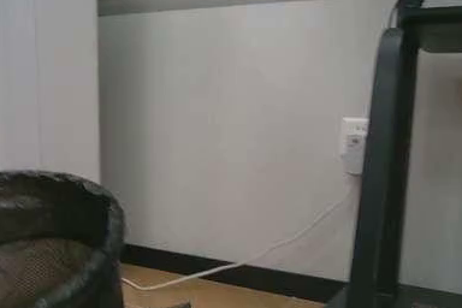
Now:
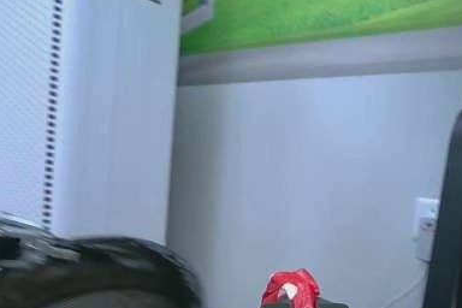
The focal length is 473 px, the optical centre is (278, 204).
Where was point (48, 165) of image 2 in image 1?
out of view
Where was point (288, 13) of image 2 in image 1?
out of view
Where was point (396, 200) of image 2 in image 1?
[324, 121]
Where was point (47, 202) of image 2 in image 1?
out of view
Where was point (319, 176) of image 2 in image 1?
[250, 103]
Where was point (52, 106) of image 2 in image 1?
out of view
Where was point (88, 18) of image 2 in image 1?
out of view
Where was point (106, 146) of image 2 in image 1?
[31, 77]
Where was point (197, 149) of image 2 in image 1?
[122, 83]
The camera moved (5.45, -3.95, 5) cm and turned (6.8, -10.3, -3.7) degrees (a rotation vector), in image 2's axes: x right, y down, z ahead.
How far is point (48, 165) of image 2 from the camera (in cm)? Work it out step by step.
In image 1: out of view, so can't triangulate
Depth: about 86.8 cm
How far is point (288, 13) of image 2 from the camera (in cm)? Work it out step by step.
In image 1: out of view, so can't triangulate
Depth: about 113.0 cm
